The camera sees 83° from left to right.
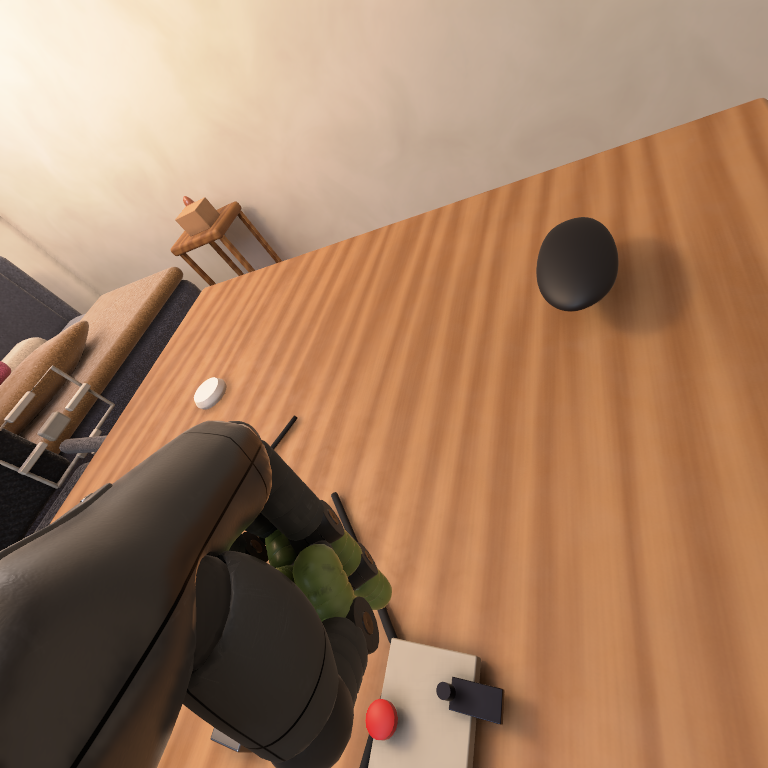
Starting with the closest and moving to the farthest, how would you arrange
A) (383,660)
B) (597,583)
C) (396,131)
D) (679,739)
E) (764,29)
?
(679,739), (597,583), (383,660), (764,29), (396,131)

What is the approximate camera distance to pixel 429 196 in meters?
2.304

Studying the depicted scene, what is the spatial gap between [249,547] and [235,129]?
259.5 cm

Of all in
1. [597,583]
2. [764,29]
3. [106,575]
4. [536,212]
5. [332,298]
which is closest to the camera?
[106,575]

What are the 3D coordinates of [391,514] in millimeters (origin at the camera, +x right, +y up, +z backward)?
(12, -202, -664)

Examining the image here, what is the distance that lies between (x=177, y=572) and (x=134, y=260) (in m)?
3.801

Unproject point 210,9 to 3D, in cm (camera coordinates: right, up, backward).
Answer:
(-73.9, 159.5, -182.8)

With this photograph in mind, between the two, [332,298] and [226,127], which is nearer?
[332,298]

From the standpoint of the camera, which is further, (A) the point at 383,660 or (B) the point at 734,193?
(B) the point at 734,193

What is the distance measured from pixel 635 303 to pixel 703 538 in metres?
0.370

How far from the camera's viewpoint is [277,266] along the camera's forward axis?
4.709 feet

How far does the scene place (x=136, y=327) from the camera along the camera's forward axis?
2.244 metres

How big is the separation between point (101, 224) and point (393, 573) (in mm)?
3427

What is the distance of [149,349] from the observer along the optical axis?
2.294 meters

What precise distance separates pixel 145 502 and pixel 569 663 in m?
0.517

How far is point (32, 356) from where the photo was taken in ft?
6.896

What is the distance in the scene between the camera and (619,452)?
557 millimetres

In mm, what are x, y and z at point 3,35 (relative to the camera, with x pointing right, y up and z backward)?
(-1867, 1710, -2106)

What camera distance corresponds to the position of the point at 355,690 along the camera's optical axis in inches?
4.61

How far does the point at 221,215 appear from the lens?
8.125ft

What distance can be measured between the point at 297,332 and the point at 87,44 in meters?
2.125

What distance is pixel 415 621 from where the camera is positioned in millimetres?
553

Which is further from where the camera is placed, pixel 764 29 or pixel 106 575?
pixel 764 29
